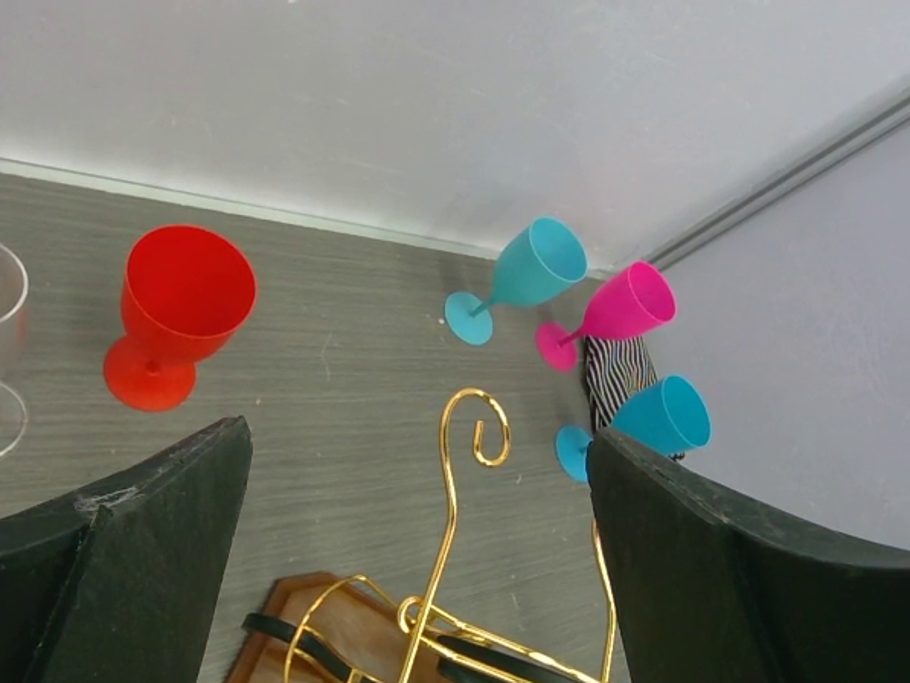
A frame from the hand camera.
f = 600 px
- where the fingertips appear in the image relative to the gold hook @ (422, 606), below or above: above
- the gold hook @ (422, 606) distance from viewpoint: 27 cm
